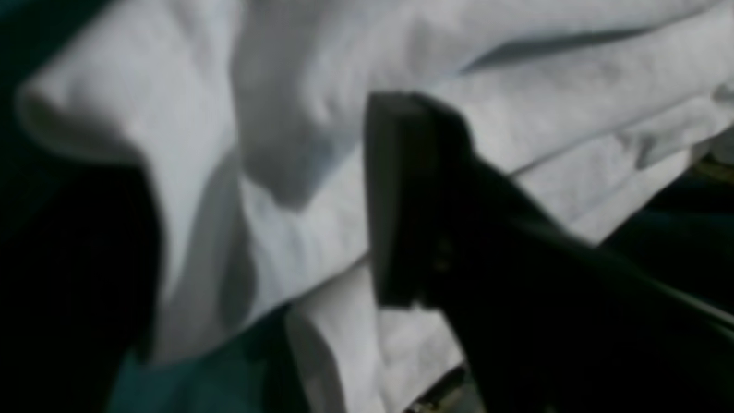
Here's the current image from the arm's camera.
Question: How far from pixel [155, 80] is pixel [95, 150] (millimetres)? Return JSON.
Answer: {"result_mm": 17}

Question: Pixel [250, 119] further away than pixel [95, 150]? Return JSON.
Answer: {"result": true}

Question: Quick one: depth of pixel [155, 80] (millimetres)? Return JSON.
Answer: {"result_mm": 87}

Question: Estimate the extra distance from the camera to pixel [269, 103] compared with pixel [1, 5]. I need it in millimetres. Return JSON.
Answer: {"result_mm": 31}

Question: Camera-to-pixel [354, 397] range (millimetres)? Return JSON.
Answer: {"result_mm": 173}

